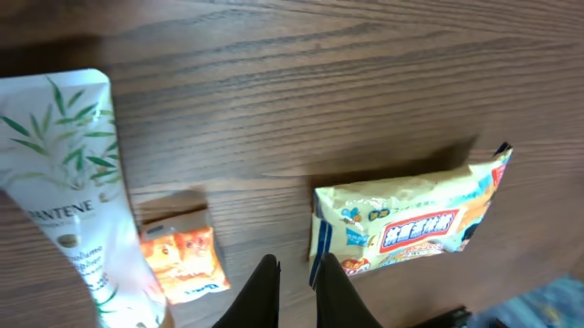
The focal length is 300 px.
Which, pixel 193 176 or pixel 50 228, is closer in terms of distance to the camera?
pixel 50 228

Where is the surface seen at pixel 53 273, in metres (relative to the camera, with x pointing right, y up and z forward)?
(-0.177, -0.081, 0.216)

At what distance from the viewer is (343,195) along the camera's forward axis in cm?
25.0

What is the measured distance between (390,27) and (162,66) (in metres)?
0.166

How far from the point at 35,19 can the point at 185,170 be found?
0.380 feet

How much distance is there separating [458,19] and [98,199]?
0.977ft

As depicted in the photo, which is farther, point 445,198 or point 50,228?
point 445,198

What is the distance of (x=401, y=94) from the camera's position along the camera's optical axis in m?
0.261

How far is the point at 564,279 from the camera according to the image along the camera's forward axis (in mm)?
790

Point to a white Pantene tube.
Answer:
(73,182)

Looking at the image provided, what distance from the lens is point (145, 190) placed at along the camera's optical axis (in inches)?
8.38

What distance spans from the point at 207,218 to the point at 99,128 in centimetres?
10.3

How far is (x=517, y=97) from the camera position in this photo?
0.328 meters

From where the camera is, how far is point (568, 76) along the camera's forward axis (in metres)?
0.347

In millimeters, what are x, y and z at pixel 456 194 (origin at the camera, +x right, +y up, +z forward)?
(155, -28, 280)

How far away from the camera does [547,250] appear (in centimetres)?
61.8

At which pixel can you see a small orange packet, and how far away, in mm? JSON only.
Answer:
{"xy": [181, 260], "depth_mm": 218}

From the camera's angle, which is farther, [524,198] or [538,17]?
[524,198]

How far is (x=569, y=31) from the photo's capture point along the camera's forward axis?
0.307 m
